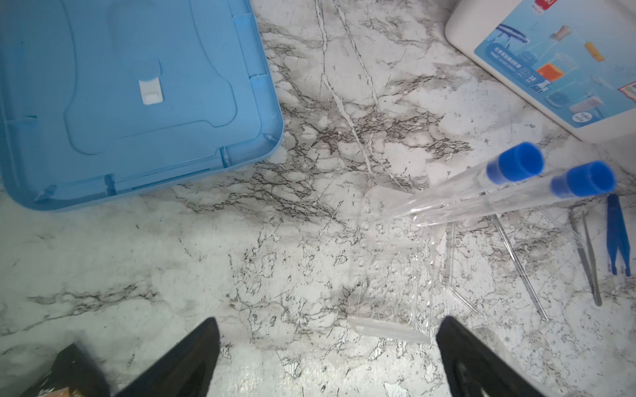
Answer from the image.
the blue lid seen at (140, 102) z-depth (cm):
23
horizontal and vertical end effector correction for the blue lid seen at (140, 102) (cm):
left: 19; up: 7
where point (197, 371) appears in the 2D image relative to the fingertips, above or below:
below
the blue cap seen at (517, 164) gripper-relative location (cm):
right: 9; up: 6; forward: 4
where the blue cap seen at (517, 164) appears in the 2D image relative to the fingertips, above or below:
above
